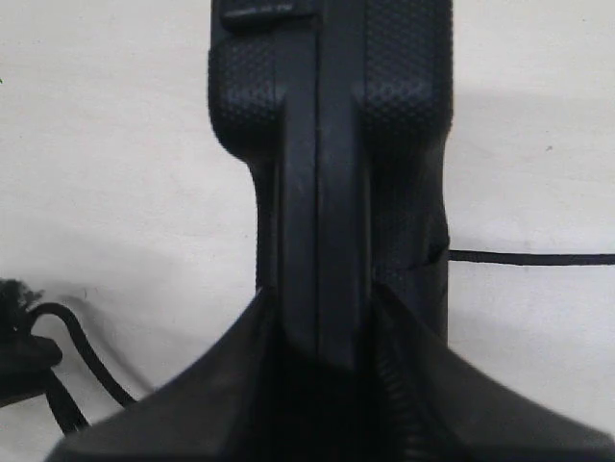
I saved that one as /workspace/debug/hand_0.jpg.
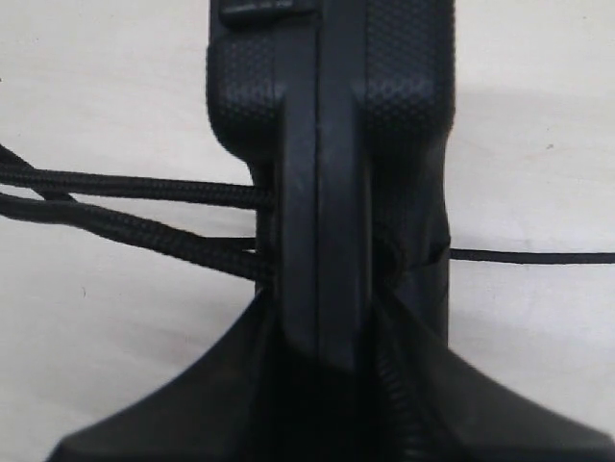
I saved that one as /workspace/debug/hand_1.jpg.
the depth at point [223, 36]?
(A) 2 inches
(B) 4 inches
(B)
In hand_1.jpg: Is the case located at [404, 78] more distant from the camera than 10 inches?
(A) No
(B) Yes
(A)
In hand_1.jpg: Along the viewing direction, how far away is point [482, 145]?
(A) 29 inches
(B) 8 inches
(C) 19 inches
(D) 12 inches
(D)
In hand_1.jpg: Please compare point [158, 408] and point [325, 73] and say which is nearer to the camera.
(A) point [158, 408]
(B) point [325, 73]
(A)
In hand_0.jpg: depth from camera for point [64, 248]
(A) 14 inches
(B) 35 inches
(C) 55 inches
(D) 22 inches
(A)
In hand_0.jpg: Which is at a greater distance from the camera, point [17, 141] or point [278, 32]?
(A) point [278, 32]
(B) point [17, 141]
(B)
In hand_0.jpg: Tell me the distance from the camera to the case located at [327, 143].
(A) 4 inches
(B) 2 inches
(A)
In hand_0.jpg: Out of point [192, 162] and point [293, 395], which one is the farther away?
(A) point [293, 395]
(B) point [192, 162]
(B)
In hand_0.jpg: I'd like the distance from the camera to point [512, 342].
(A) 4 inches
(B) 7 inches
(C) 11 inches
(C)
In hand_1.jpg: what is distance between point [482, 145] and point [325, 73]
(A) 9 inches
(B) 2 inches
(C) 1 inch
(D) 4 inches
(A)
